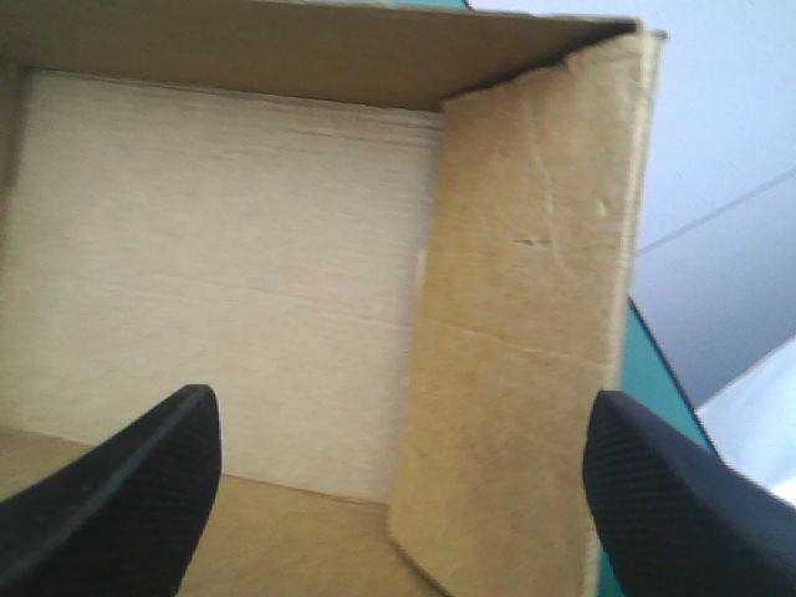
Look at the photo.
I'm aiming for the cut brown cardboard box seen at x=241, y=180: left or right from here?
left
If I'm looking through this camera, how far away is the cut brown cardboard box?
That's 29.6 centimetres.
Seen from my wrist camera, is the cut brown cardboard box above or below my line, and how far?
0.8 centimetres up.
